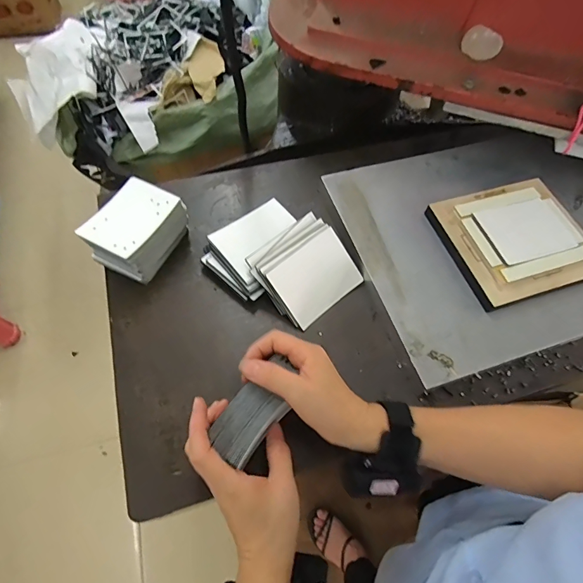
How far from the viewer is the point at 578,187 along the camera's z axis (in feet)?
1.83

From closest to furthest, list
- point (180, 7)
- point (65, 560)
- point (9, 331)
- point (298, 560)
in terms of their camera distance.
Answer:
point (298, 560)
point (180, 7)
point (65, 560)
point (9, 331)

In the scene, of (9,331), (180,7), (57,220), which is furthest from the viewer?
(57,220)

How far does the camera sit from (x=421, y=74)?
50.6cm

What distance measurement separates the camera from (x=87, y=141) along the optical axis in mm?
1003

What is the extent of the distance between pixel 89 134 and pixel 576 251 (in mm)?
1086

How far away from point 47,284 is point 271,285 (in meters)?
1.49

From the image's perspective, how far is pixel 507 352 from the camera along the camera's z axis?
17.18 inches

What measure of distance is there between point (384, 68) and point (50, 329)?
1.56 meters

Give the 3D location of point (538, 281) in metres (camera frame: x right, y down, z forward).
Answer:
(0.300, -0.012, 0.458)

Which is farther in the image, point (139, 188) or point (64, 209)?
point (64, 209)

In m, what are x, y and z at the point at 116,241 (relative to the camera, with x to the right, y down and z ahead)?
(-0.200, -0.057, 0.432)

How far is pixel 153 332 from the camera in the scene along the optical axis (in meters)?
0.44

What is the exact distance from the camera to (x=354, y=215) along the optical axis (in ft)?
1.69

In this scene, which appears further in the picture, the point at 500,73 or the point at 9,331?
the point at 9,331

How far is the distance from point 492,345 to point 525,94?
1.112 ft

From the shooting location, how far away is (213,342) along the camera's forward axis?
452 mm

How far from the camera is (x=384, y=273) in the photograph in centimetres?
46.9

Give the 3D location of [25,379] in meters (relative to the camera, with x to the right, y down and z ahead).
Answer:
(-1.015, 0.334, 1.440)

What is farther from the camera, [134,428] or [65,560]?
[65,560]

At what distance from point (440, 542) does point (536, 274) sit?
1.058ft

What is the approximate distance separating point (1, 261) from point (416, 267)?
1.77 meters

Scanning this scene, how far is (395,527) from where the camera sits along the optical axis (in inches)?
42.66
